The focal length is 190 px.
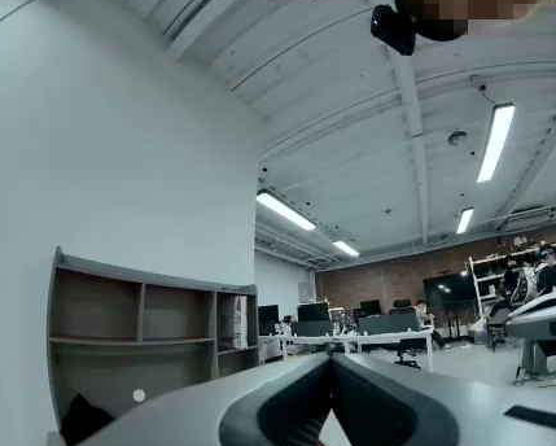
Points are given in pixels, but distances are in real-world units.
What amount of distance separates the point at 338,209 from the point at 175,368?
332.4 centimetres

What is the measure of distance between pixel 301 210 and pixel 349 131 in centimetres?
182.1

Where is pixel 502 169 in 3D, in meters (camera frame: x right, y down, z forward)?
(3.406, -1.058, 1.815)

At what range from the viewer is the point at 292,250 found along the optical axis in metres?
5.25

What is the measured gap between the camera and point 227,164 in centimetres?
137.2

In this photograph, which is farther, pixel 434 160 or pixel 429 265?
pixel 429 265

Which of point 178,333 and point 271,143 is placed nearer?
point 178,333

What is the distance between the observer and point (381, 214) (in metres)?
3.55

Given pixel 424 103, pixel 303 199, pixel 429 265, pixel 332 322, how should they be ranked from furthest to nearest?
pixel 429 265 → pixel 303 199 → pixel 332 322 → pixel 424 103

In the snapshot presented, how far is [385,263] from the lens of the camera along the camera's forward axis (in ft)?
15.60

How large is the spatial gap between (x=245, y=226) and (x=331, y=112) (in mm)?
1426

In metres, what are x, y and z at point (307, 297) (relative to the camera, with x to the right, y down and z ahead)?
(0.788, 2.097, 5.178)

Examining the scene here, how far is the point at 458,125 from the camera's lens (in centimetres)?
155.2

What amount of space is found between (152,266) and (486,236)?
6.51 m

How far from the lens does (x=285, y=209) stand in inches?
102.82

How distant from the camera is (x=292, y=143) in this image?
2.24m

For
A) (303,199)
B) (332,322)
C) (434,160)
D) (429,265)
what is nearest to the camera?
(434,160)

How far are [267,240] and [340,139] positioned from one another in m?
3.22

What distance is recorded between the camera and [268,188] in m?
3.03

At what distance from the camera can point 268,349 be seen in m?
4.30

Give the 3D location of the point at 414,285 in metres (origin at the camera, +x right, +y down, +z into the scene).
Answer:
(3.507, 1.594, 4.073)

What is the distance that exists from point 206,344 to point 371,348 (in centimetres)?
511.7

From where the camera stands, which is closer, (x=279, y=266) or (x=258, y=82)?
(x=258, y=82)
